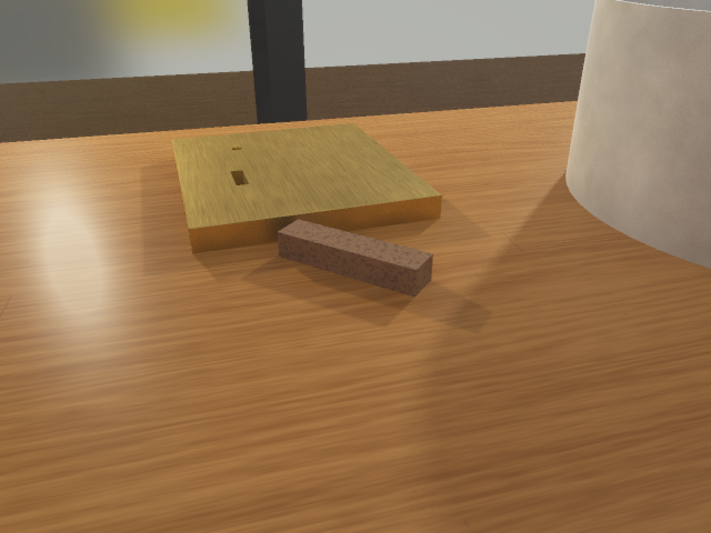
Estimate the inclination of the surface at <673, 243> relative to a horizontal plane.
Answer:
89°
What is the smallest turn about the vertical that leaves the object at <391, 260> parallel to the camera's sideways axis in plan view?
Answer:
31°
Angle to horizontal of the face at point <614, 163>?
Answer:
89°
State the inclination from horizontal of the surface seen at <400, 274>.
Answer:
90°
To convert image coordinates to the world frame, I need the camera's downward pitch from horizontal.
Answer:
29°
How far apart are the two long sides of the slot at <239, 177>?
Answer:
7 millimeters
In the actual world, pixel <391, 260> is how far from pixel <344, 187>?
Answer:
90 millimeters
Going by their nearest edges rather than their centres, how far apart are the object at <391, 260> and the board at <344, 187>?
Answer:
5 millimeters
